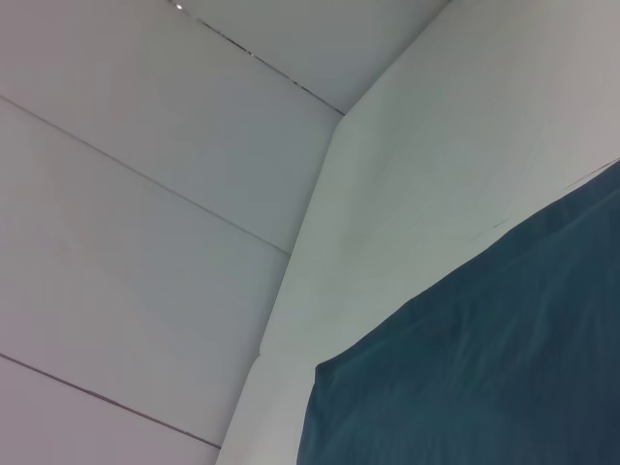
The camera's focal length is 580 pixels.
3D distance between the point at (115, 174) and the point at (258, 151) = 31.0 centimeters
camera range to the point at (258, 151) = 126.5 centimeters
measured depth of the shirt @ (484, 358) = 47.0 centimeters
